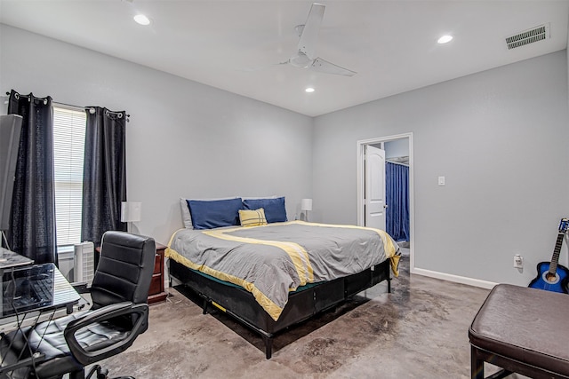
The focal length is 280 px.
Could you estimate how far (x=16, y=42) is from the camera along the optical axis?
2.66m

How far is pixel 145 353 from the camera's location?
2115 mm

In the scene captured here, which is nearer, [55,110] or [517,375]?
[517,375]

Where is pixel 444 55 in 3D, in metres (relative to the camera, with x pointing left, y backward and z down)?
(-1.82, -3.18, -1.52)

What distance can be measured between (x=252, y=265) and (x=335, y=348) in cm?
92

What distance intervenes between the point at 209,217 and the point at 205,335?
5.28 feet

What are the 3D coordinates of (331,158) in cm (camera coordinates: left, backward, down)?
(-90, -541, -60)

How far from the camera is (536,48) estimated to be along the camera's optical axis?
3.03 m

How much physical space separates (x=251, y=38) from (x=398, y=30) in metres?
1.43

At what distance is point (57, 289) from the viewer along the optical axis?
4.62 feet

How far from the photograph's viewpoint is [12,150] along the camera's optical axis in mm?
1051

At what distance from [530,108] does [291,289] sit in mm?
3480

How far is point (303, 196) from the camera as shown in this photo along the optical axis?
553 centimetres

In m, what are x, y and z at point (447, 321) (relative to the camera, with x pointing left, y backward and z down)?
(-1.53, -2.64, 1.24)

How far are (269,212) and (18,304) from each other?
10.8 ft

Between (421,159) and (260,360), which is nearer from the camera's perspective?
(260,360)

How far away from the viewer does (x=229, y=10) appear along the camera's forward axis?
7.83ft

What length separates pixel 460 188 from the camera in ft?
12.4

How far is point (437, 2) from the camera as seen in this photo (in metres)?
2.28

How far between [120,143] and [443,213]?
424 cm

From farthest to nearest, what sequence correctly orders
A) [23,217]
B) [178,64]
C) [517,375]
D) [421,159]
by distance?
1. [421,159]
2. [178,64]
3. [23,217]
4. [517,375]

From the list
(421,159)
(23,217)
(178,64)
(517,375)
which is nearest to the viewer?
(517,375)

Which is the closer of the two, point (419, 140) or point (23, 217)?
point (23, 217)
